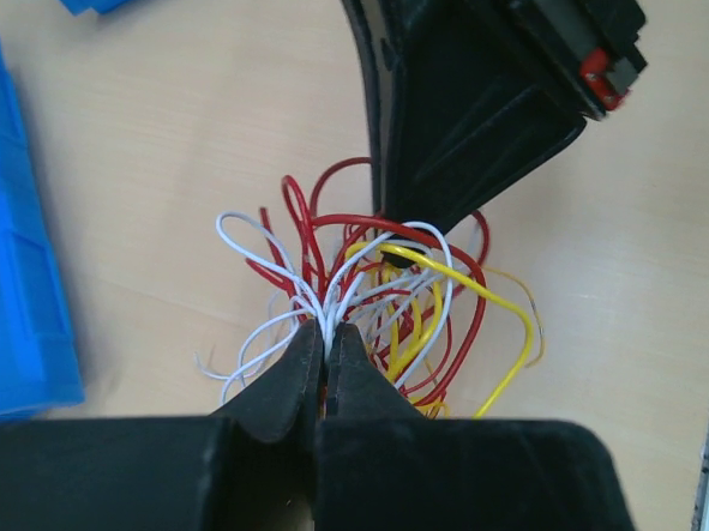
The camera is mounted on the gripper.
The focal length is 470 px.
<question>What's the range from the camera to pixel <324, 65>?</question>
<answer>About 349 mm.</answer>
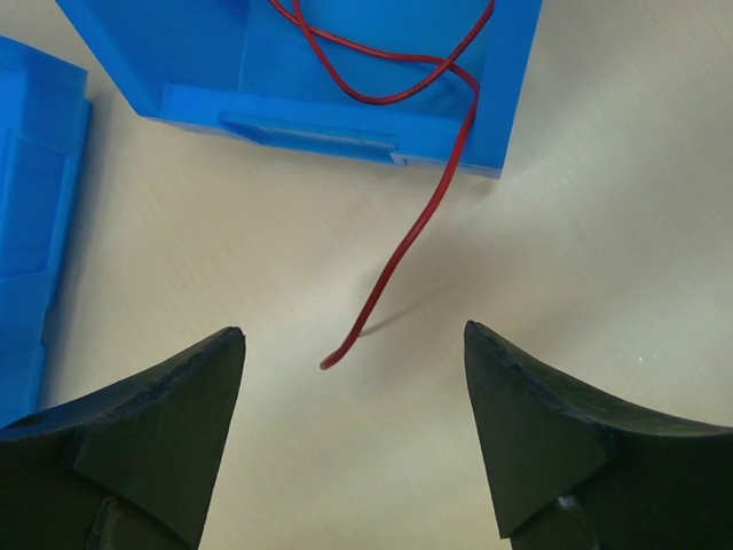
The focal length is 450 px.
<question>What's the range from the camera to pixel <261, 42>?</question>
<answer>About 232 mm.</answer>
